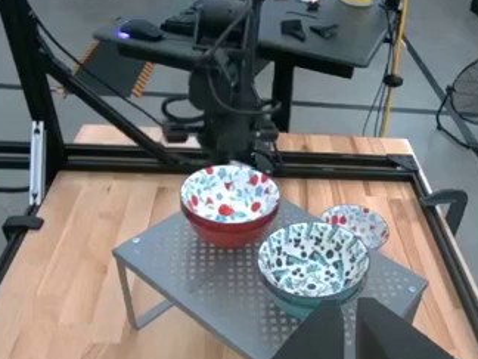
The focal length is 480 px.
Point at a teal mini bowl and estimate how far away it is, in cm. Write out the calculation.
Position in the image: (312, 254)
Endpoints: (264, 283), (365, 245)
Apparent size = sqrt((365 - 264)^2 + (283 - 245)^2) = 108 px
Physical size ≈ 11.3 cm
Distance = focal length * physical size / apparent size = 480 * 11.3 / 108 = 50.2 cm
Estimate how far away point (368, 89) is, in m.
3.23
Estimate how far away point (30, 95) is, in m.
0.81
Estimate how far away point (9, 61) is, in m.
2.91
